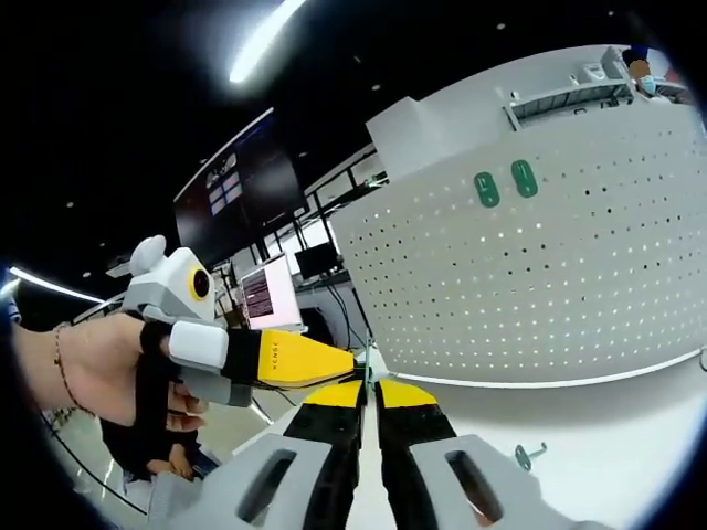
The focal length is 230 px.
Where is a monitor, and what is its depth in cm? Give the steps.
Location: (317, 260)
Edges: (313, 246), (322, 272)
Size in pixels = √((322 - 313)² + (272 - 246)²) = 28 px
True size ≈ 35.9 cm
Distance = focal length · true size / size in pixels = 230 · 35.9 / 28 = 294.9 cm
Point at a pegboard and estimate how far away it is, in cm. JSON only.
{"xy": [462, 295], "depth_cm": 32.1}
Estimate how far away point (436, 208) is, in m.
0.302
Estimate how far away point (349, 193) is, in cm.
414.8
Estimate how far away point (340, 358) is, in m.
0.113
